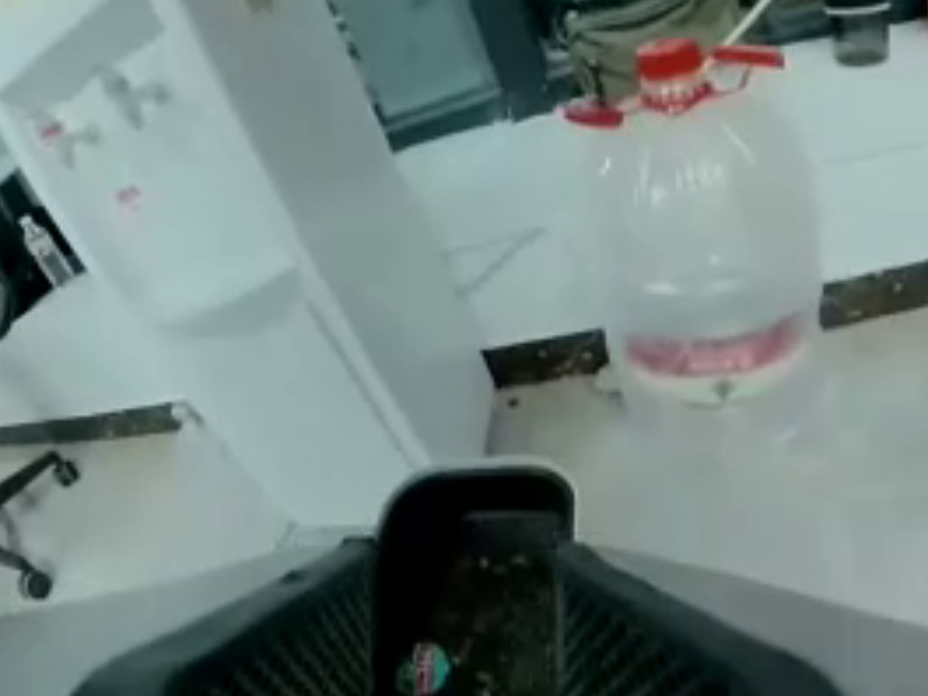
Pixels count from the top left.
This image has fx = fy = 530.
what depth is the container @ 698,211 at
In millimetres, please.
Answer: Roughly 464 mm.
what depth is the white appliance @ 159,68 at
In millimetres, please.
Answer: Roughly 418 mm.
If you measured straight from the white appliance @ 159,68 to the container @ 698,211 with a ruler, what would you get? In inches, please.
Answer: Straight line: 20.0 in.
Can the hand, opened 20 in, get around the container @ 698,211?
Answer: yep
